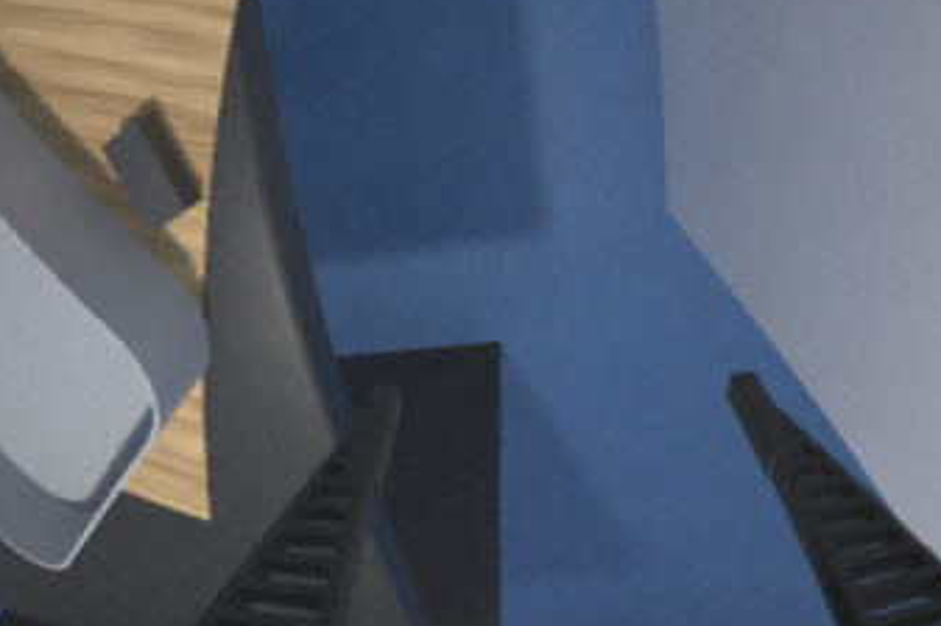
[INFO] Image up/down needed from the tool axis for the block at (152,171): Up
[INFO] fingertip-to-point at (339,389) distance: 5.5 in
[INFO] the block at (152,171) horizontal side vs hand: Left
